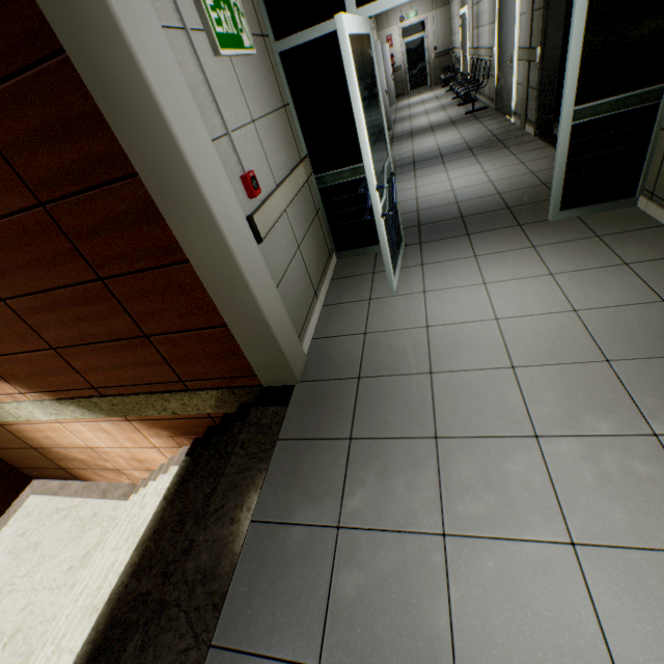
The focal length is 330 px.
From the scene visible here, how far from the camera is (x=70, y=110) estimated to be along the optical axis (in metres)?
1.55

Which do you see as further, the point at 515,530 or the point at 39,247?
the point at 39,247

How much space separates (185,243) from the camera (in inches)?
74.0

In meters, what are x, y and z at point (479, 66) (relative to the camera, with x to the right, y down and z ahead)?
(3.97, -7.12, 8.92)

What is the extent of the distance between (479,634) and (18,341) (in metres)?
3.73

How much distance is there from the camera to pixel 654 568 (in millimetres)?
1235

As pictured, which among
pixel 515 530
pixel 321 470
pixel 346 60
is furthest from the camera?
pixel 346 60

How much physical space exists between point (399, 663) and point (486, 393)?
4.40 ft

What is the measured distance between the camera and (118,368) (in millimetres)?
2830

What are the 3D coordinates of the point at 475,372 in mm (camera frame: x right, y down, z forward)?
(930, 265, 2148)

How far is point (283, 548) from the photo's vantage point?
165 centimetres

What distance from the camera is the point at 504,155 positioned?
529 cm

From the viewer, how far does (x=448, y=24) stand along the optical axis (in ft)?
46.0

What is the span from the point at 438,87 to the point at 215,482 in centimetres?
1805

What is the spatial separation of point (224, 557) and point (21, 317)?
245cm

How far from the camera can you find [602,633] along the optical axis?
1146 millimetres

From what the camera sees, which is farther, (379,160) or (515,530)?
(379,160)

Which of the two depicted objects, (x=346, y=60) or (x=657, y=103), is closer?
(x=346, y=60)

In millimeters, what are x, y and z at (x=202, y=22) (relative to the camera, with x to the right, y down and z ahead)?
(-727, -1744, 1869)

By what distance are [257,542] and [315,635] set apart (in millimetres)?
497

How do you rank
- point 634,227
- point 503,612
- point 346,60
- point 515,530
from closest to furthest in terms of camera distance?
point 503,612 < point 515,530 < point 346,60 < point 634,227

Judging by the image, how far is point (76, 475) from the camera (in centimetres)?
467

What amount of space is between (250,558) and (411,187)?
17.4 ft
